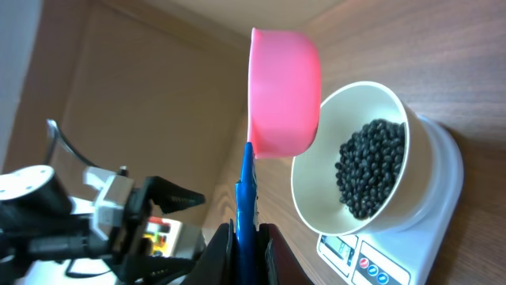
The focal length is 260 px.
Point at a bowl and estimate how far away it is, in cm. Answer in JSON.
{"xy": [364, 101], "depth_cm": 29.8}
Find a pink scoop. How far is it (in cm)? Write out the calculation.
Location: (283, 80)
Endpoints: (248, 93), (319, 93)
Size in the image = 319 - 248 = 71 px
Actual size ~ 3.6 cm
Distance = focal length * actual size / size in the image = 260 * 3.6 / 71 = 13.2 cm
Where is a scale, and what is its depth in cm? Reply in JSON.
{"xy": [385, 257], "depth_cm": 27.6}
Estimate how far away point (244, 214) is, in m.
0.080
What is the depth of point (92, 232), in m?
0.299
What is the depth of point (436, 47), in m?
0.317
